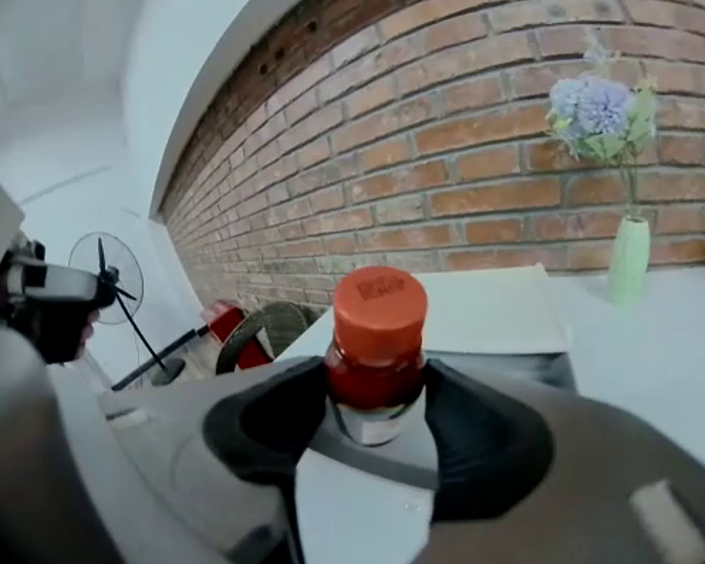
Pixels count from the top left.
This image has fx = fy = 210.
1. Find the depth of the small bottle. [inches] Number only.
2.9
